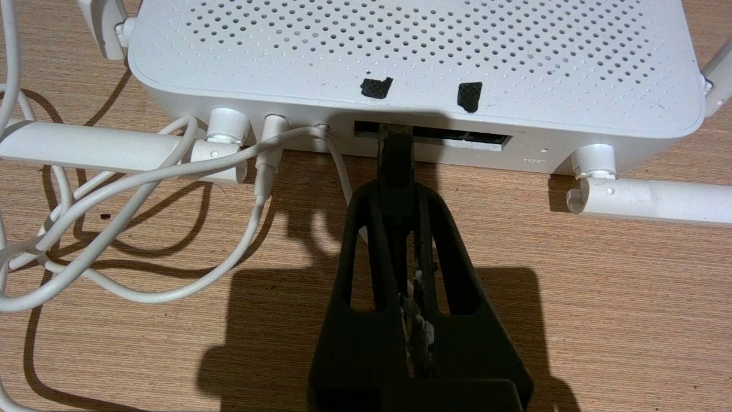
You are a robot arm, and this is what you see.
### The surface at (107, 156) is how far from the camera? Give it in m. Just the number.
0.124

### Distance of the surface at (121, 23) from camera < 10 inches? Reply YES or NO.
YES

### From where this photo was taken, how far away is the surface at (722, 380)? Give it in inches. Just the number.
5.3

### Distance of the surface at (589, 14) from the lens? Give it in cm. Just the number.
13.7

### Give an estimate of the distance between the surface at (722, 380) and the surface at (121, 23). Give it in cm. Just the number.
24.7

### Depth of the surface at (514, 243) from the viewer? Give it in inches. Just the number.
5.8

